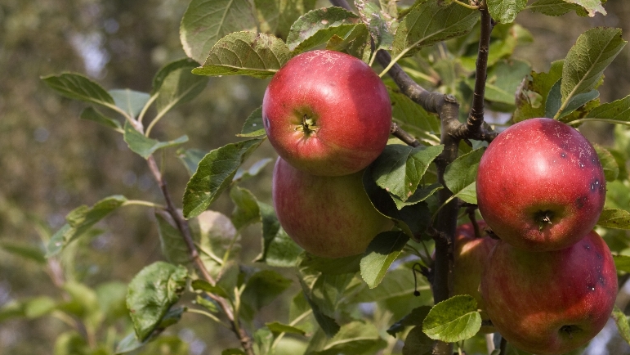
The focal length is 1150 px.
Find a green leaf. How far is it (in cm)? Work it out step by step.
Pixel: (245, 56)
Edges: (194, 69), (290, 52)
Size in the image = √((290 − 194)² + (69 − 52)²) = 97 px
Physical size ≈ 5.3 cm
Distance from the camera = focal length × physical size ÷ size in the image = 1150 × 5.3 ÷ 97 = 62.8 cm
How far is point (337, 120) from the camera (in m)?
0.618
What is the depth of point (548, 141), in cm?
60.5
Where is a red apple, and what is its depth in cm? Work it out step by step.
Pixel: (551, 294)
Edges: (485, 306), (616, 283)
Size in the image = √((616 − 485)² + (306 − 283)²) = 133 px
Physical size ≈ 7.3 cm
Distance from the camera = focal length × physical size ÷ size in the image = 1150 × 7.3 ÷ 133 = 63.1 cm
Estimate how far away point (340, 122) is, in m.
0.618
